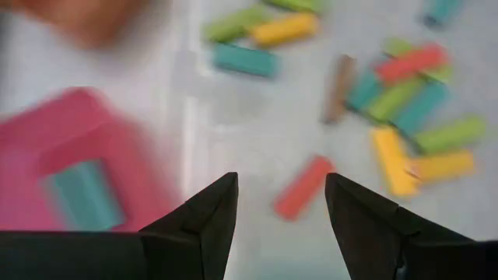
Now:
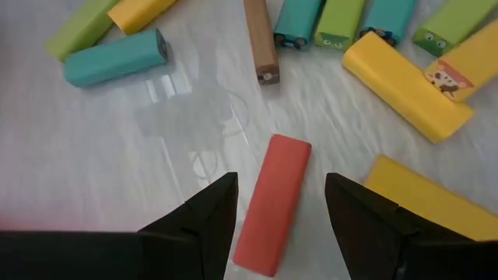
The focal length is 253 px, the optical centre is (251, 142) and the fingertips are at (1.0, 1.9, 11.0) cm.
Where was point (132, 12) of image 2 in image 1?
[267, 35]
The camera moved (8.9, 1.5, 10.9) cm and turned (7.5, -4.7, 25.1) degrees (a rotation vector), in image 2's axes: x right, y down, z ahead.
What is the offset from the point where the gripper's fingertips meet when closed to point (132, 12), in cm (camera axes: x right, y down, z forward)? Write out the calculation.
In image 1: (267, 35)
Lens distortion: small
Without the rotation = (267, 35) rotated by (-7.5, 4.7, -25.1) degrees = (248, 70)
Shift in x = 248 - 132 = 116 px
Pixels from centre = 248 - 251 = -3 px
Depth = (focal length * move right - pixels from centre * move ahead) / shift = (253 * 8.9 - (-3) * 10.9) / 116 = (2251.7 - (-32.7)) / 116 = 2284.4 / 116 = 19.7 cm
Right of the camera ~ -9.4 cm
Down from the camera ~ -10.3 cm
From the fingertips = (right, down, depth) - fingertips = (-9.4, -10.3, 19.7) - (1.0, 1.9, 11.0) = (-10.4, -12.2, 8.7) cm
Between the fingers? no
